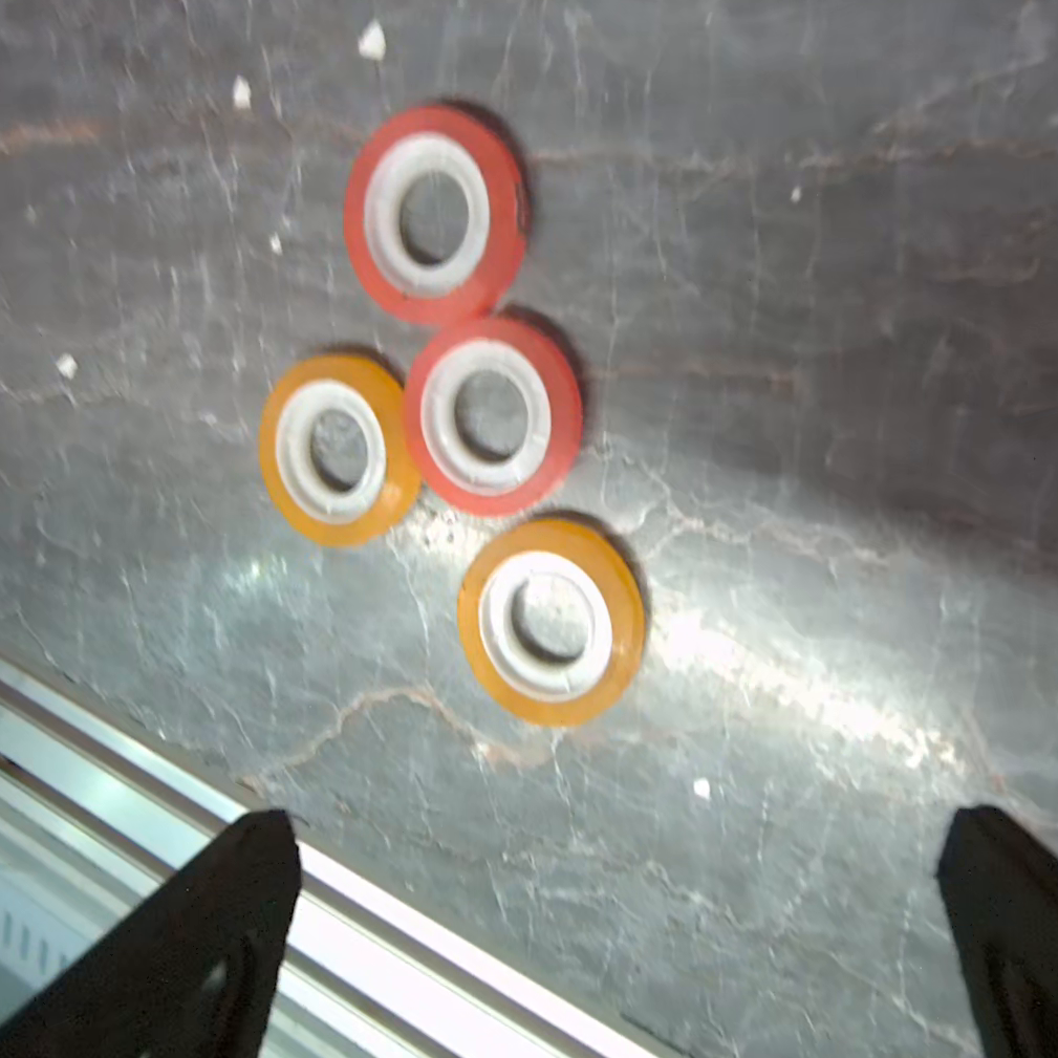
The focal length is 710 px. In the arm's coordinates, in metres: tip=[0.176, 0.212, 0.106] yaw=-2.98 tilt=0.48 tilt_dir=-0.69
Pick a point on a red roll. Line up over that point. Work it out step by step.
Red roll: at (491, 488)
Spot straight below the gripper: (733, 617)
Error right in the picture: about -0.067 m
Error up in the picture: about 0.029 m
Picture right, in the arm's axes = (cos(yaw), sin(yaw)) = (cos(-2.98), sin(-2.98)) = (-0.987, -0.161)
Picture up, in the arm's axes = (-sin(yaw), cos(yaw)) = (0.161, -0.987)
Move = error right * picture right + error up * picture up = -0.067 * (-0.987, -0.161) + 0.029 * (0.161, -0.987) = (0.071, -0.018) m
Target = tip + move = (0.176, 0.212) + (0.071, -0.018) = (0.247, 0.194) m
Length of the move = sqrt(0.071^2 + (-0.018)^2) = 0.073 m
Already lined up (within 0.02 m)? 0.073 >= 0.02, so no
